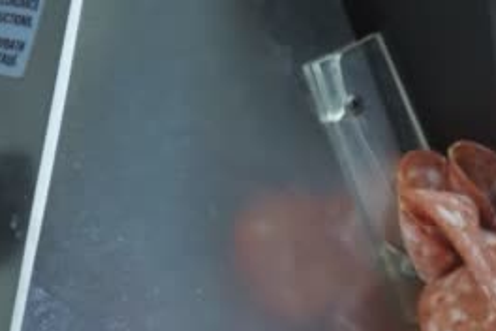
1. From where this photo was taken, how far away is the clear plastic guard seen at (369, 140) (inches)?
It's 24.0 inches away.
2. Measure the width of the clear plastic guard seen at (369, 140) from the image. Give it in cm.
Best guess: 2.3 centimeters.
